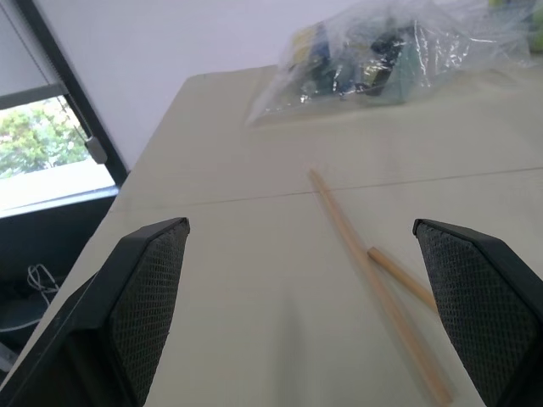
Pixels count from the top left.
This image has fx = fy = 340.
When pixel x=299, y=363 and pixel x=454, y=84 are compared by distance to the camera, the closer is pixel x=299, y=363.
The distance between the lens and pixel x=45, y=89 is 84.0 cm.
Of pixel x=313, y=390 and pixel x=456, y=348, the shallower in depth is pixel x=456, y=348.
